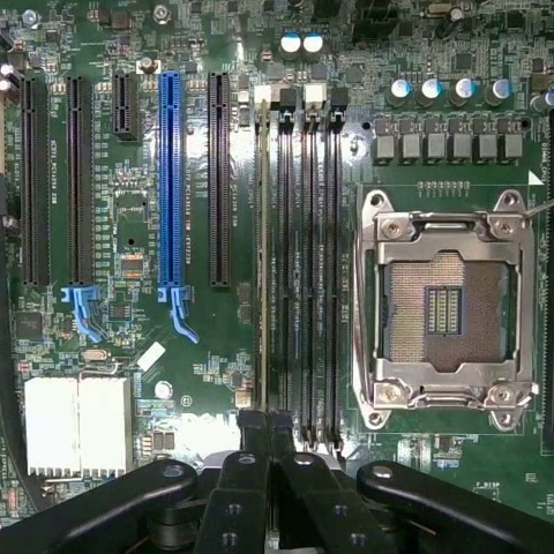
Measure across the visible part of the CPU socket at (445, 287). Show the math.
True size ~ 8.2 cm
Edge pixels: (445, 214), (445, 406)
Size in the image = 406 - 214 = 192 px
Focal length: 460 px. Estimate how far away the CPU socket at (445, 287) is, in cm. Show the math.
Distance from the camera = focal length * true size / size in the image = 460 * 8.2 / 192 = 19.6 cm
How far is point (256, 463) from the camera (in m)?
0.106
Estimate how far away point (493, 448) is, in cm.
19.5
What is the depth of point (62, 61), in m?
0.201
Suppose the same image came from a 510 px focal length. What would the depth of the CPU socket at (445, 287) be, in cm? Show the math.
Distance from the camera = focal length * true size / size in the image = 510 * 8.2 / 192 = 21.8 cm
